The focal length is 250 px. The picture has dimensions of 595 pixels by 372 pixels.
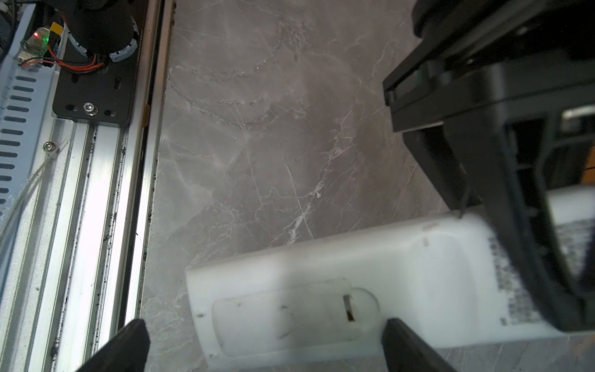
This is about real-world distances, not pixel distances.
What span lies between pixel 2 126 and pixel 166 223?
0.178 meters

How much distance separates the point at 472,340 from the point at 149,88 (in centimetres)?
34.3

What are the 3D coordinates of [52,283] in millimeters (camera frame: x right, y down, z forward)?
(-225, 84, 200)

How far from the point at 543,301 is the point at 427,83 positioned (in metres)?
0.080

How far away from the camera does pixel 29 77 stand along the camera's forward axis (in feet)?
0.748

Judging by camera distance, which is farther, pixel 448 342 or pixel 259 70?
pixel 259 70

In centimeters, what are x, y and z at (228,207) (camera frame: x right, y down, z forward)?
(-8.2, 2.4, 27.9)

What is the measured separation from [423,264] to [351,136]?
293mm

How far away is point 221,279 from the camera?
0.342 ft

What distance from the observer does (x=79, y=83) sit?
240 mm

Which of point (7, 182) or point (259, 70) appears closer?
point (7, 182)

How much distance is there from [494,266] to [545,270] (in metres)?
0.012

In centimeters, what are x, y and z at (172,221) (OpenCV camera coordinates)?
(-13.5, 3.6, 25.2)

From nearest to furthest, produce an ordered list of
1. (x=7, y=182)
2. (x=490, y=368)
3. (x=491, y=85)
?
1. (x=491, y=85)
2. (x=7, y=182)
3. (x=490, y=368)

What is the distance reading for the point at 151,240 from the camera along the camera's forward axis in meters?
0.240

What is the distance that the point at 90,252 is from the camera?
0.218m

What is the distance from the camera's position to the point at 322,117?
14.24 inches

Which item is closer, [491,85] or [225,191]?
[491,85]

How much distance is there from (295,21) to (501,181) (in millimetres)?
391

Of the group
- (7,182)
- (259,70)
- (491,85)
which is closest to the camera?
(491,85)

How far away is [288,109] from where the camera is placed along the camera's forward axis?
343 millimetres

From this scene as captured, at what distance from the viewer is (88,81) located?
0.800 ft

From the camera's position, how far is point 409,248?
0.099 metres
